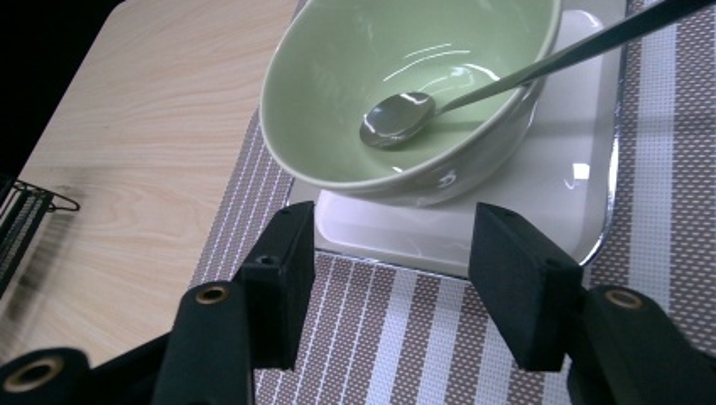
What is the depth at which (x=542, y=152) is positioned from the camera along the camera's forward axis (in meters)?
0.16

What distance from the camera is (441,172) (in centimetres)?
11.8

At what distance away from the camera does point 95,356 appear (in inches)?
10.94

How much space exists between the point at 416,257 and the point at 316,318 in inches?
2.45

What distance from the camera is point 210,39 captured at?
1.269 ft

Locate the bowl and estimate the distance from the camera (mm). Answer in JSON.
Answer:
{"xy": [397, 76], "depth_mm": 194}

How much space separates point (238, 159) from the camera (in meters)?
0.28

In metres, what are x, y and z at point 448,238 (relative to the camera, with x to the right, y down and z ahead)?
(0.041, 0.017, 0.167)

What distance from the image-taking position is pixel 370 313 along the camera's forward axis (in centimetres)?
17.5

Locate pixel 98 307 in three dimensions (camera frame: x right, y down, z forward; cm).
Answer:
(-21.4, 8.8, 30.1)

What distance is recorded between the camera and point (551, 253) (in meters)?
0.07

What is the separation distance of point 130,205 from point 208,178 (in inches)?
4.23

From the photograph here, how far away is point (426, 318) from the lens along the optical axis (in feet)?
0.53

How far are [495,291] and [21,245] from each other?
446 mm

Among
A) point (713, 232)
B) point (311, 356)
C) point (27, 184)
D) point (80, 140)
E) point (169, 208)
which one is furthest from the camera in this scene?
point (80, 140)

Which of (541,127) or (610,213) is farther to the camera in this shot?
(541,127)

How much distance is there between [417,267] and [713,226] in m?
0.10
